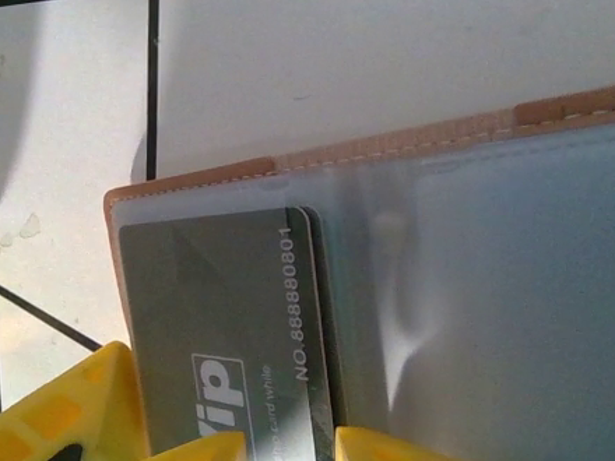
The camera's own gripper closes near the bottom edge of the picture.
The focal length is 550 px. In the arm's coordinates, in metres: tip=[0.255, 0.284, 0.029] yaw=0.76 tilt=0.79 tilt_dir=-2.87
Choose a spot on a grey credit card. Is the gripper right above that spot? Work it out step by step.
Grey credit card: at (215, 291)
Going straight down, the gripper lands at: (310, 445)
Error right in the picture ~ -0.021 m
Error up in the picture ~ 0.026 m
Picture right, in the arm's axes = (cos(yaw), sin(yaw)) = (cos(0.76), sin(0.76)) = (0.725, 0.689)
Picture up, in the arm's axes = (-sin(yaw), cos(yaw)) = (-0.689, 0.725)
Move = error right * picture right + error up * picture up = -0.021 * (0.725, 0.689) + 0.026 * (-0.689, 0.725) = (-0.033, 0.004) m
Target = tip + move = (0.255, 0.284) + (-0.033, 0.004) = (0.222, 0.288) m
Distance to move = sqrt((-0.033)**2 + 0.004**2) = 0.033 m
Lined up (within 0.02 m)? 0.033 >= 0.02, so no
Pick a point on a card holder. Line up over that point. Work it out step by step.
Card holder: at (529, 333)
Going straight down, the gripper lands at: (310, 445)
Error right in the picture ~ 0.034 m
Error up in the picture ~ 0.024 m
Picture right, in the arm's axes = (cos(yaw), sin(yaw)) = (cos(0.76), sin(0.76)) = (0.725, 0.689)
Picture up, in the arm's axes = (-sin(yaw), cos(yaw)) = (-0.689, 0.725)
Move = error right * picture right + error up * picture up = 0.034 * (0.725, 0.689) + 0.024 * (-0.689, 0.725) = (0.008, 0.041) m
Target = tip + move = (0.255, 0.284) + (0.008, 0.041) = (0.263, 0.325) m
Distance to move = sqrt(0.008**2 + 0.041**2) = 0.042 m
Lined up before the move (within 0.02 m)? 0.042 >= 0.02, so no
